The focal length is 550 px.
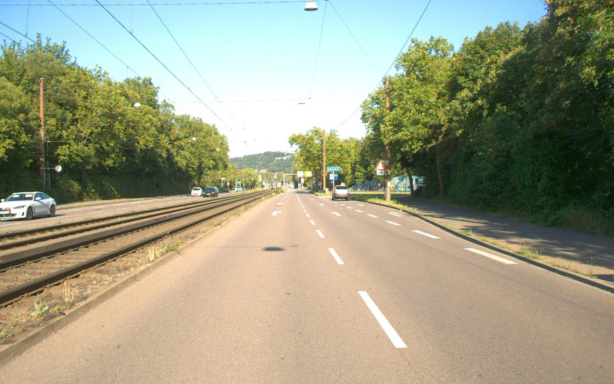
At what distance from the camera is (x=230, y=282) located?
8.70 m

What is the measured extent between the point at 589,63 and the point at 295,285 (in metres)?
12.9

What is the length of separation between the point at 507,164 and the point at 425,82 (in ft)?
81.5

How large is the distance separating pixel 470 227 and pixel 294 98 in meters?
31.2

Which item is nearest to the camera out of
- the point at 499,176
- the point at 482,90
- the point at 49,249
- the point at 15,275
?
the point at 15,275

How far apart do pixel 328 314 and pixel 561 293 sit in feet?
11.9

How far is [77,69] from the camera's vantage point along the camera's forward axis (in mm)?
63110

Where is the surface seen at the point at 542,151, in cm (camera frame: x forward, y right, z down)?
(2157, 930, -151)

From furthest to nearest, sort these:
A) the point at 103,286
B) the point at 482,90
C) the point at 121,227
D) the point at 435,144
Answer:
1. the point at 435,144
2. the point at 482,90
3. the point at 121,227
4. the point at 103,286

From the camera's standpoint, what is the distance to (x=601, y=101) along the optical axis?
20.9m

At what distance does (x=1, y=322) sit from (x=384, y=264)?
6.86 meters

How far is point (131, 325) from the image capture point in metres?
6.02

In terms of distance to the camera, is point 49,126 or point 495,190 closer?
point 495,190

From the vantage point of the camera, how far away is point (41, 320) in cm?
556

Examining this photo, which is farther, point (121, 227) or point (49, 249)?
point (121, 227)

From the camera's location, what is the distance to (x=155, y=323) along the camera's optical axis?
19.9ft

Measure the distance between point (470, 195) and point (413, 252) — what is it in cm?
2403

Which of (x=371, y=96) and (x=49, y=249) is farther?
(x=371, y=96)

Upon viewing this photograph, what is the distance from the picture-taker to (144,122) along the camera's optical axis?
7716 cm

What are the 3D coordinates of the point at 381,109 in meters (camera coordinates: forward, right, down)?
(64.93, 8.78, -9.24)

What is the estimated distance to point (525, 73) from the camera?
28696mm

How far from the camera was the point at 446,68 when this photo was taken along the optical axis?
52855 mm

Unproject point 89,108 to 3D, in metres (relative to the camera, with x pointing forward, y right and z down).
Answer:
(66.50, -26.05, -9.55)
